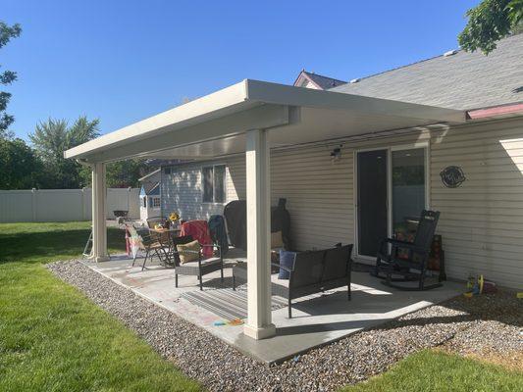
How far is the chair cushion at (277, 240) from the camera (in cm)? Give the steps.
Opposite edges: (277, 231), (277, 248)
True span ≈ 36.8 cm
Span in the image = 248 - 231 = 17 px
Focal length ≈ 400 px
Distance from the camera = focal length × true span / span in the image = 400 × 36.8 / 17 = 865.9 cm
